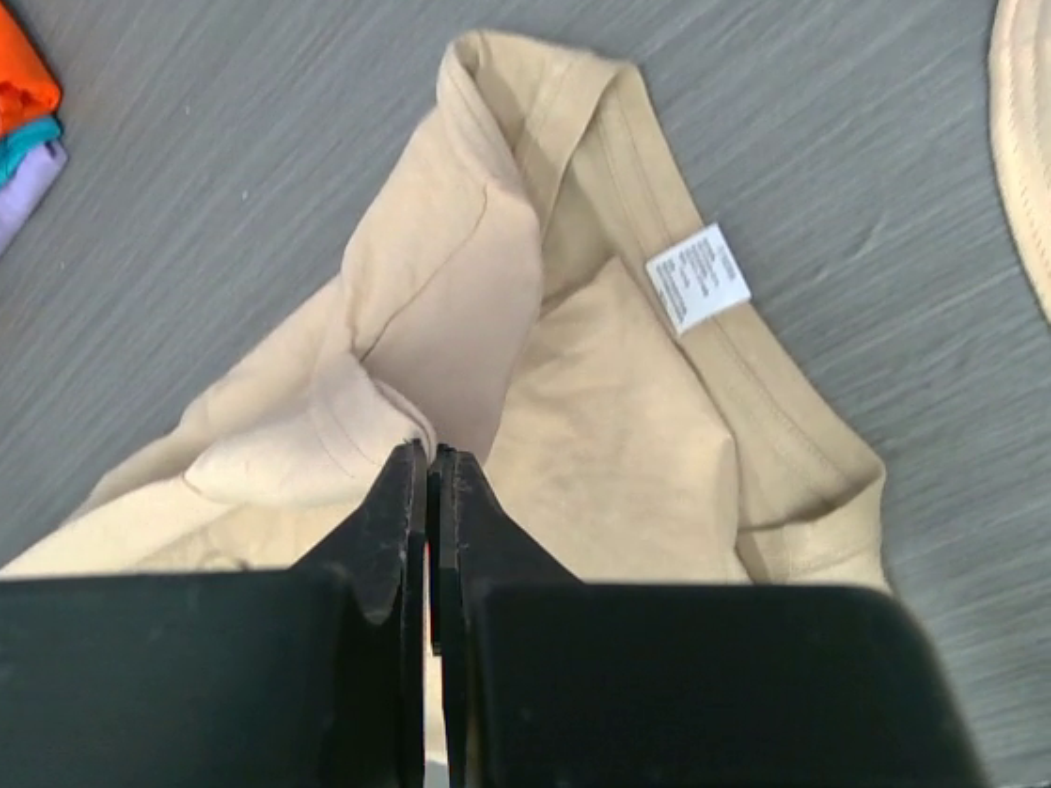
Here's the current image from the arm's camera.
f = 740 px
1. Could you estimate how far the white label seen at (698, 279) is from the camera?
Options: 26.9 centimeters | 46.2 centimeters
26.9 centimeters
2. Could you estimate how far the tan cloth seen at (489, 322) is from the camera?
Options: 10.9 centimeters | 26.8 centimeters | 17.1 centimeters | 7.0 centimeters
26.8 centimeters
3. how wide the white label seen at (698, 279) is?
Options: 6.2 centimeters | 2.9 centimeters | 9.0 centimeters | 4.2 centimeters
2.9 centimeters
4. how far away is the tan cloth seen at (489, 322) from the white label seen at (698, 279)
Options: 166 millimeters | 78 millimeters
78 millimeters
